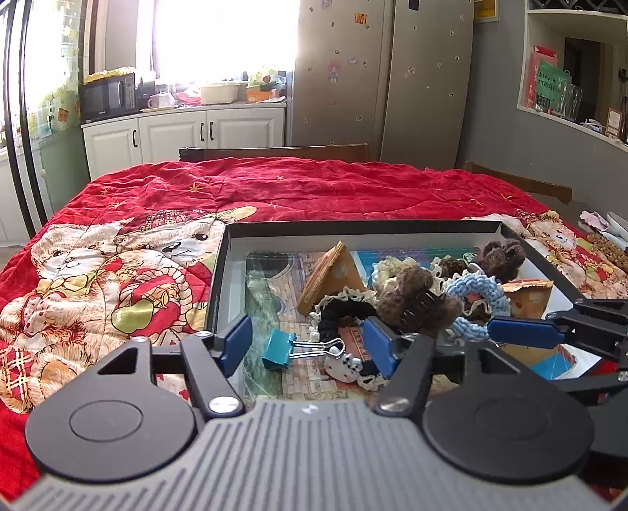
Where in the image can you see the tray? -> 353,228
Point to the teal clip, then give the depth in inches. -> 280,348, 6.7 in
